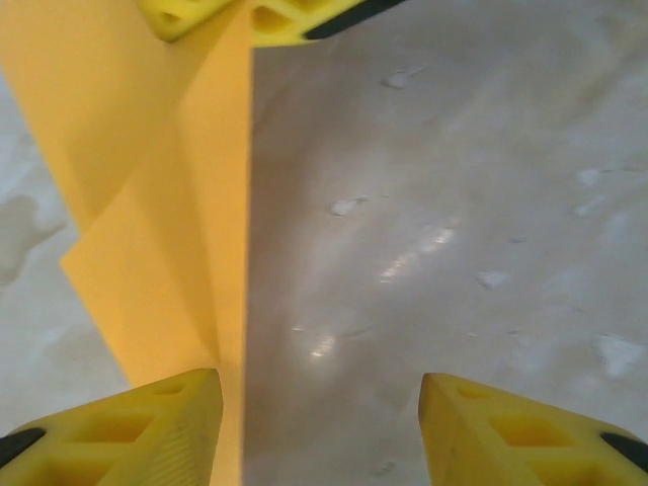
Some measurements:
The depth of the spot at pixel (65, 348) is 14.2 cm.
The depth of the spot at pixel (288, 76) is 15.0 cm.
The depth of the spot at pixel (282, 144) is 14.6 cm.
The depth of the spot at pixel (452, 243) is 13.3 cm.
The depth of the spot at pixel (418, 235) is 13.5 cm.
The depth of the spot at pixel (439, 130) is 14.0 cm.
